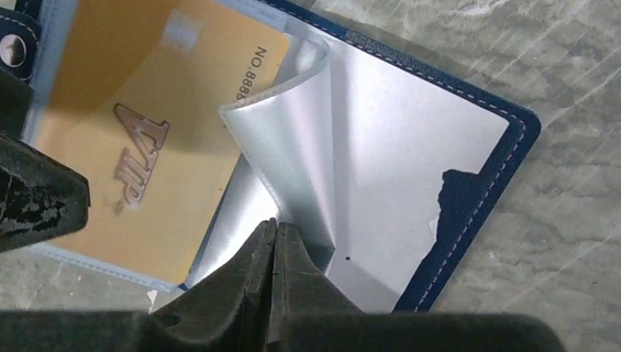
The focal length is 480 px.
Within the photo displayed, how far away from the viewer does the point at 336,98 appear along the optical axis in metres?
0.14

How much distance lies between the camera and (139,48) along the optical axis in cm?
13.6

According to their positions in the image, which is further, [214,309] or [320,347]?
[214,309]

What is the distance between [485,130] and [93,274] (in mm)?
150

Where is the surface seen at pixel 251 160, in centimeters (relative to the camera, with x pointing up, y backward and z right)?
(0.5, -14.5, -1.8)

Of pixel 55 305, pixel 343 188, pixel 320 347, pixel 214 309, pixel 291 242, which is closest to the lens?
pixel 320 347

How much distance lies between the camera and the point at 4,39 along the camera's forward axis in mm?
133

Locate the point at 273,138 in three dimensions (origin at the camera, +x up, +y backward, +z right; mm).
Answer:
(11, -137, -11)

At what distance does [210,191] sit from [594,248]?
0.11 metres

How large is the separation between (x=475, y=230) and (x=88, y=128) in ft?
0.39

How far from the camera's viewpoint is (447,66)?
13.4 centimetres

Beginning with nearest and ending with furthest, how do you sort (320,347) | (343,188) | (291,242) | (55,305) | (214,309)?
(320,347) < (214,309) < (291,242) < (343,188) < (55,305)

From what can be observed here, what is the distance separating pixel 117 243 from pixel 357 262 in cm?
7.9

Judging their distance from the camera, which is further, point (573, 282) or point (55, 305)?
point (55, 305)

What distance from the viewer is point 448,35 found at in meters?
0.13

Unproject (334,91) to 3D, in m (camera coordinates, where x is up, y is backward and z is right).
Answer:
(0.025, -0.140, 0.007)

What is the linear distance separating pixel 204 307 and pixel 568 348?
0.380ft

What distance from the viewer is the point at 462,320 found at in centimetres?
3.3

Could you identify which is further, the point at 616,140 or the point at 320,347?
the point at 616,140

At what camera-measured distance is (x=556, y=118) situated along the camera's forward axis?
0.13 meters

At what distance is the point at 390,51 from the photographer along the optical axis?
0.14 m

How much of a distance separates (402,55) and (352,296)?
7.5 centimetres

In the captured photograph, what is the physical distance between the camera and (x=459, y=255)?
0.469 ft
